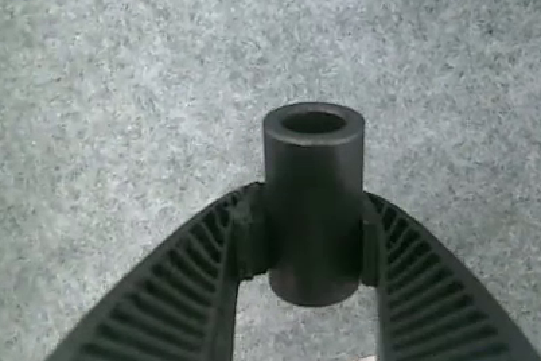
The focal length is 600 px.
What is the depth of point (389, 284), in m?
0.103
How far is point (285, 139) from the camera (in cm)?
11.5
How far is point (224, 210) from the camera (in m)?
0.123
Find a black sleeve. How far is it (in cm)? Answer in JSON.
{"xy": [312, 148], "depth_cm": 11.4}
